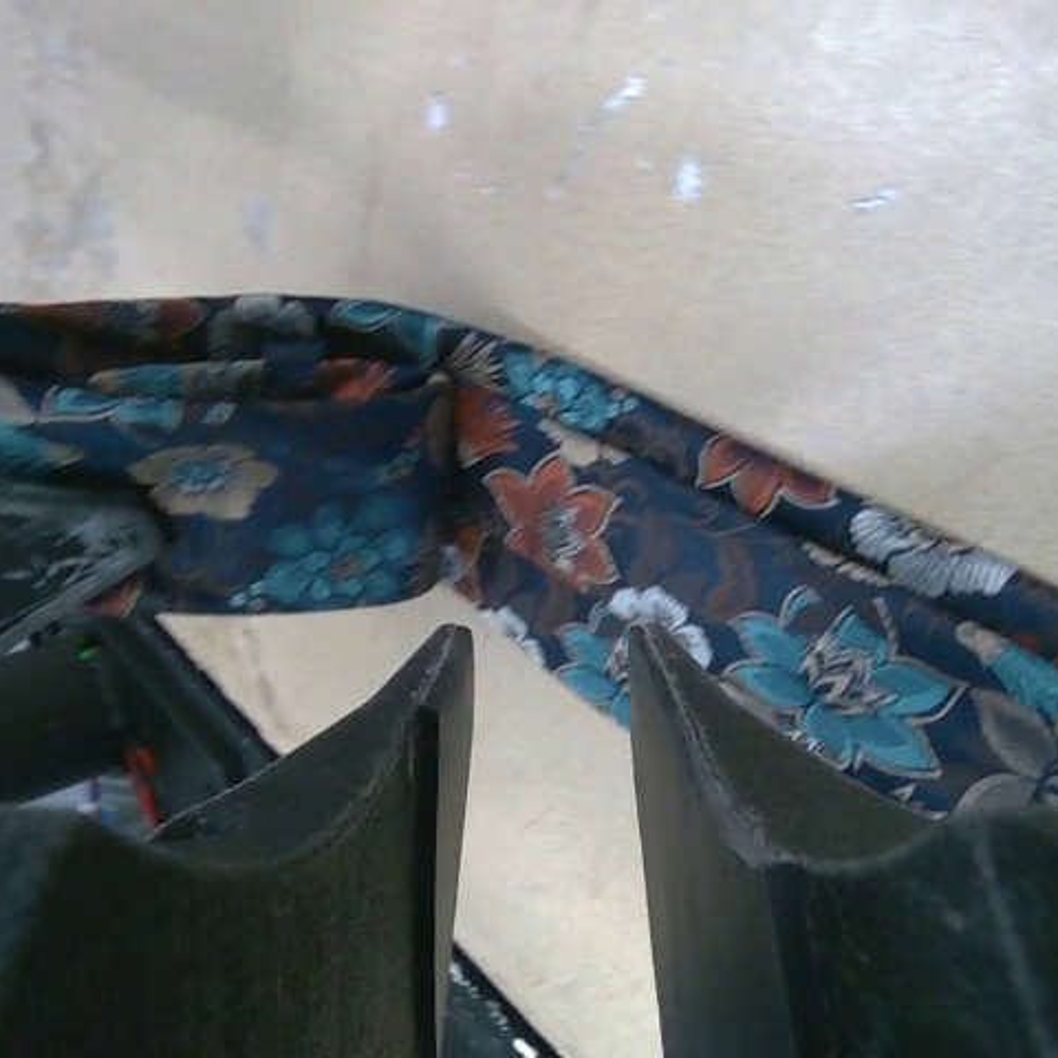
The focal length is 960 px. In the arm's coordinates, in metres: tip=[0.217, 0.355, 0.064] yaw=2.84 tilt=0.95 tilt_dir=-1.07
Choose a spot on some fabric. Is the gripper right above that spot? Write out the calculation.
Fabric: at (375, 457)
Where the gripper would land: (717, 579)
Offset right in the picture: about -0.068 m
Offset up in the picture: about 0.017 m
Picture right, in the arm's axes = (cos(yaw), sin(yaw)) = (cos(2.84), sin(2.84)) = (-0.955, 0.297)
Picture up, in the arm's axes = (-sin(yaw), cos(yaw)) = (-0.297, -0.955)
Move = offset right * picture right + offset up * picture up = -0.068 * (-0.955, 0.297) + 0.017 * (-0.297, -0.955) = (0.060, -0.036) m
New position = tip + move = (0.217, 0.355) + (0.060, -0.036) = (0.277, 0.319) m
Distance to move = sqrt(0.060^2 + (-0.036)^2) = 0.070 m
Lined up (within 0.02 m)? 0.070 >= 0.02, so no
